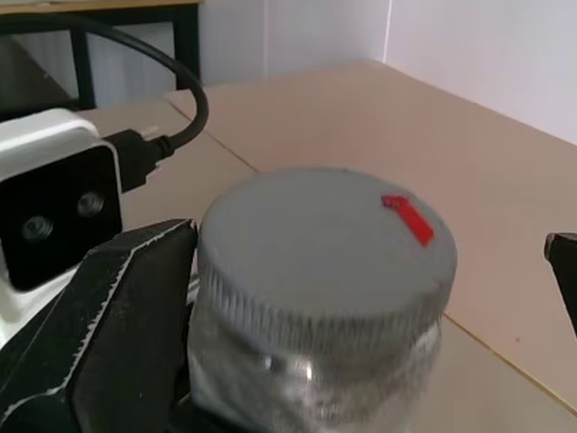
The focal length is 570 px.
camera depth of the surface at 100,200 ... 18.1 cm.
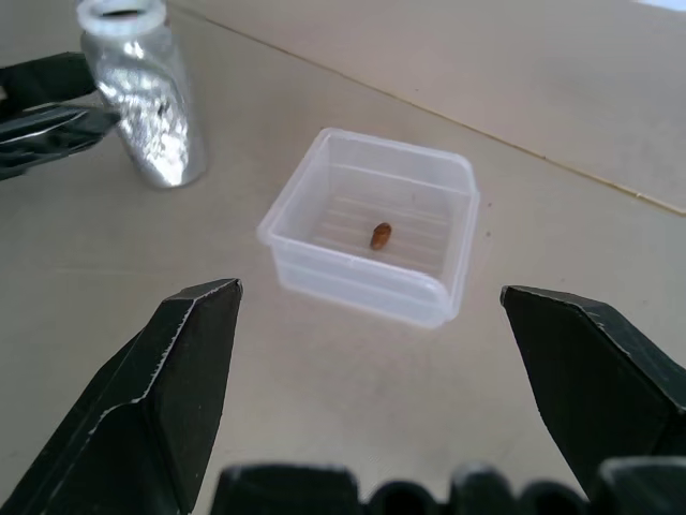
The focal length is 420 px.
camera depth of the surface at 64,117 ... 21.7 cm.
